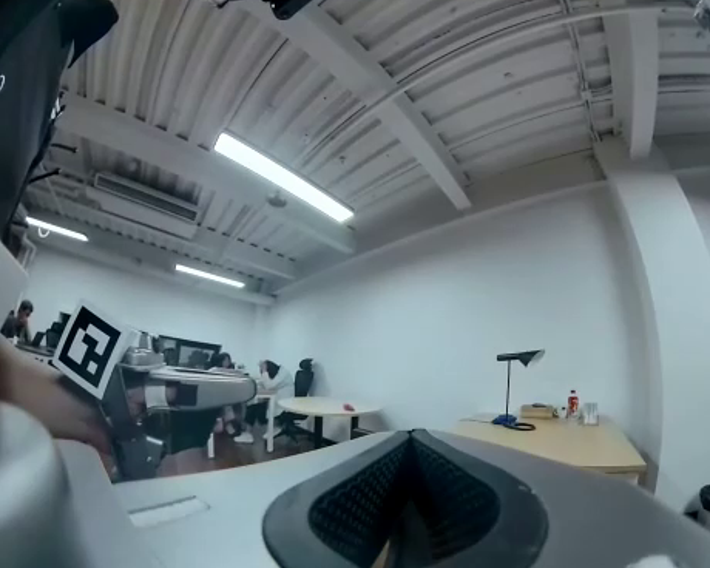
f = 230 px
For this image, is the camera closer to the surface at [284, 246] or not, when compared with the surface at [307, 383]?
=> no
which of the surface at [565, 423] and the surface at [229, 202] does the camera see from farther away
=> surface at [229, 202]
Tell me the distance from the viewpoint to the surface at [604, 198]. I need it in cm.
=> 124
